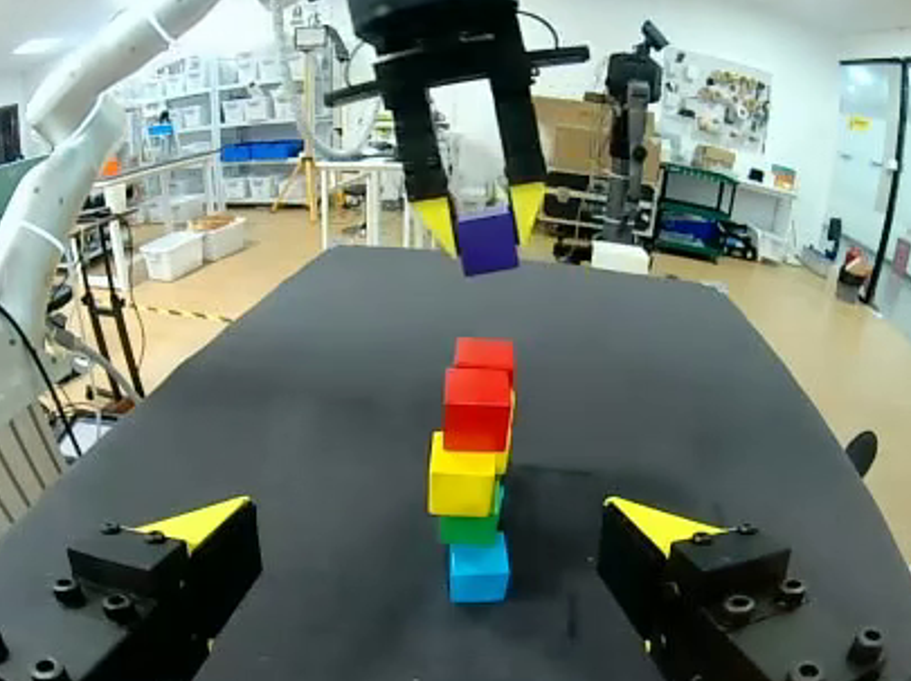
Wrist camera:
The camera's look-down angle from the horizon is 28°.
